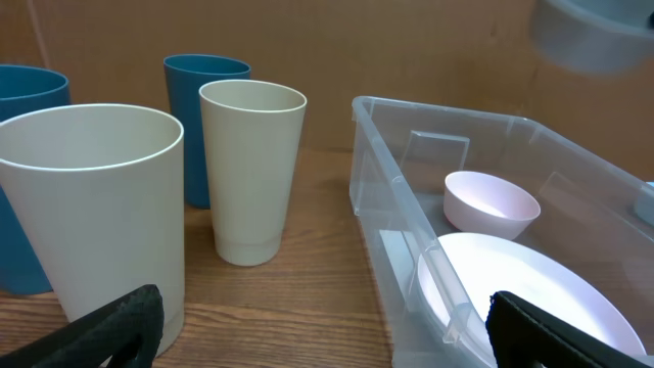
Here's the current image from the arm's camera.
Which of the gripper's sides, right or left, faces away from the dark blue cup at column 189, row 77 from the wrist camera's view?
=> right
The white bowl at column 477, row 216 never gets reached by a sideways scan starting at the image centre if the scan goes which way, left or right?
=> left
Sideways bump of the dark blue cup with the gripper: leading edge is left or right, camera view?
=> left
